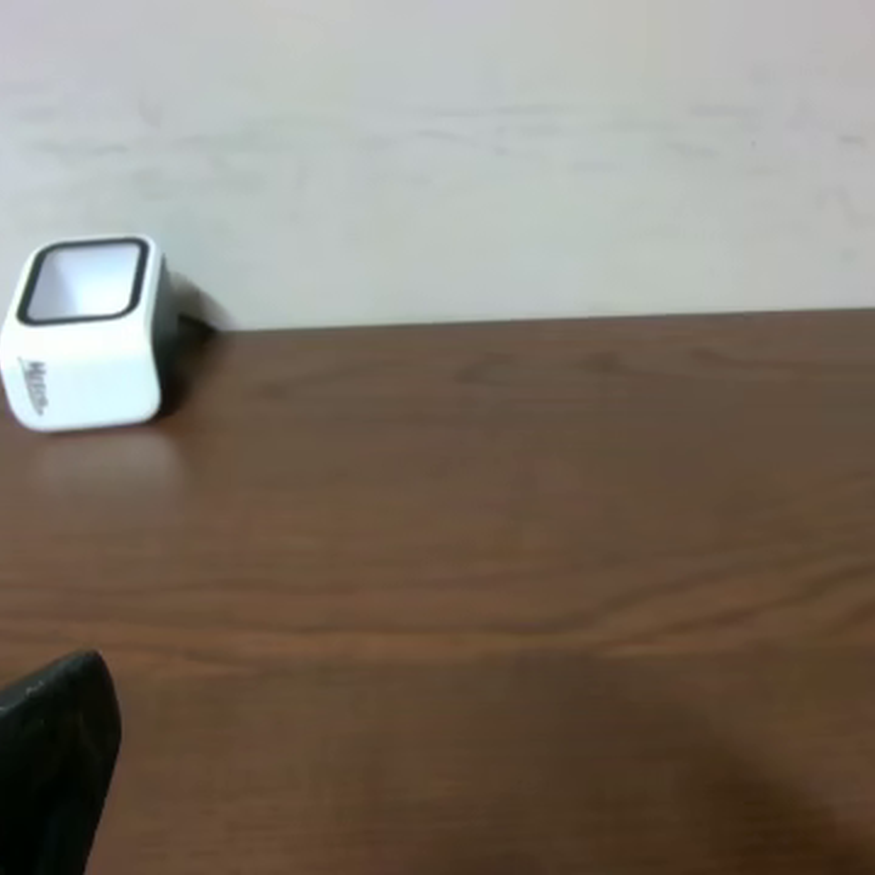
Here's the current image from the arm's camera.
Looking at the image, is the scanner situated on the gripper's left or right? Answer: left
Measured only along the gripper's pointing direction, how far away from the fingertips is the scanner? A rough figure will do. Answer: ~0.36 m
